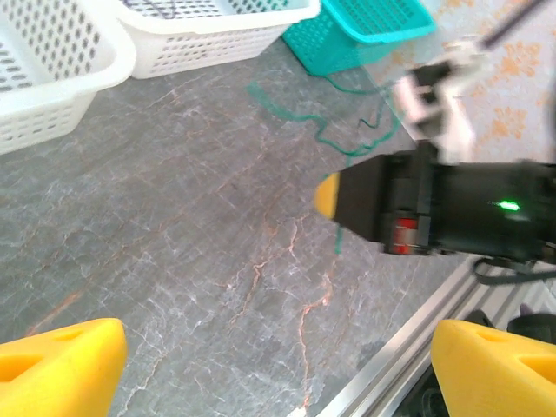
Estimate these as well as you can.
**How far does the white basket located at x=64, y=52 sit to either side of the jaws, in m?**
0.186 m left

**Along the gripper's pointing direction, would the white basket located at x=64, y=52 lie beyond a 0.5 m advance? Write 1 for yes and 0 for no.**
0

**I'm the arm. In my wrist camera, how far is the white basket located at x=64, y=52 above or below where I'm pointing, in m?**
0.067 m up

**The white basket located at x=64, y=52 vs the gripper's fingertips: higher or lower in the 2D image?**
higher

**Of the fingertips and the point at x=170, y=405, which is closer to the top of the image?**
the fingertips

